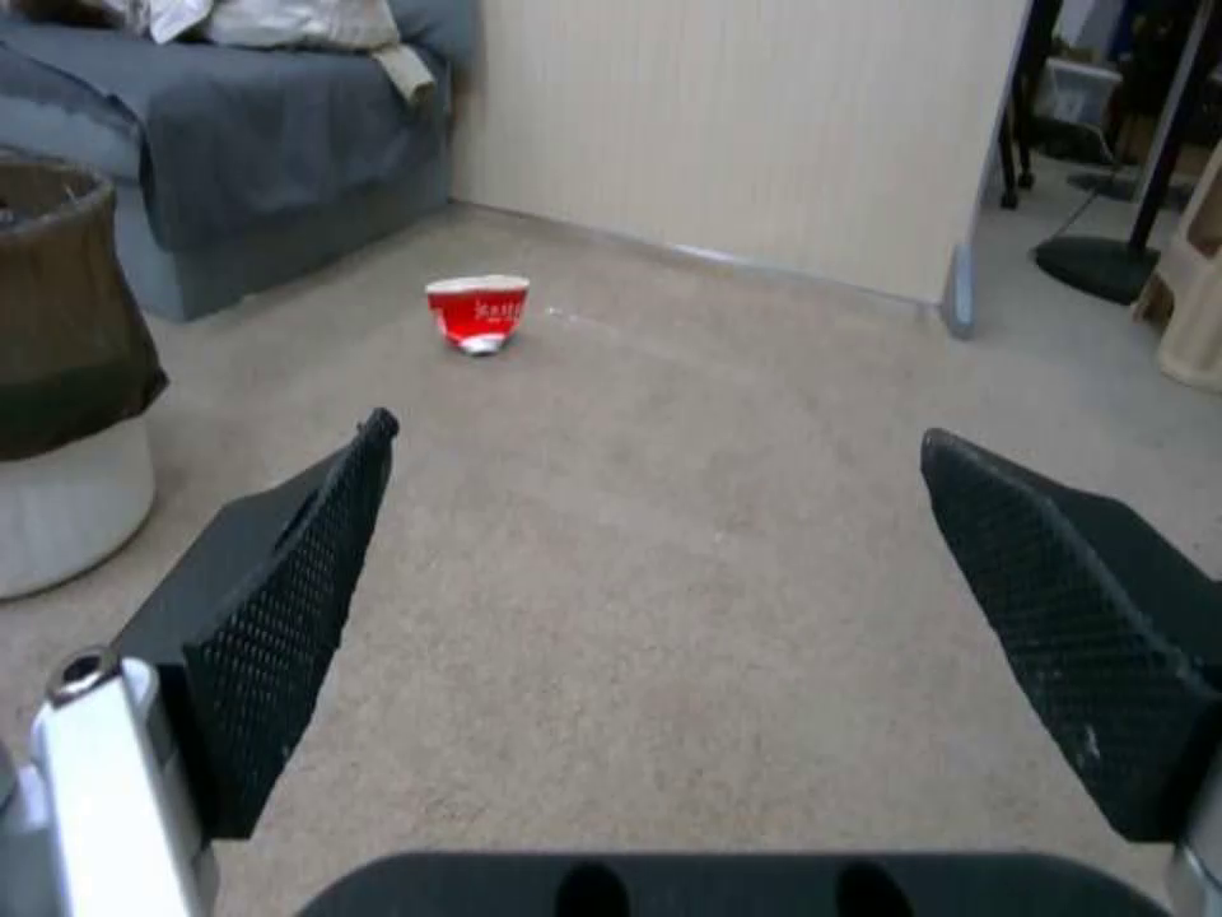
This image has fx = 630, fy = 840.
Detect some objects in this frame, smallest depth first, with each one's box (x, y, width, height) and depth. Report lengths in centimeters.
white trash can: [0, 415, 155, 182], 55.6 cm
gray sofa: [0, 20, 461, 301], 95.1 cm
crushed red paper cup: [426, 275, 104, 80], 95.9 cm
black round stand base: [1034, 236, 124, 70], 148.3 cm

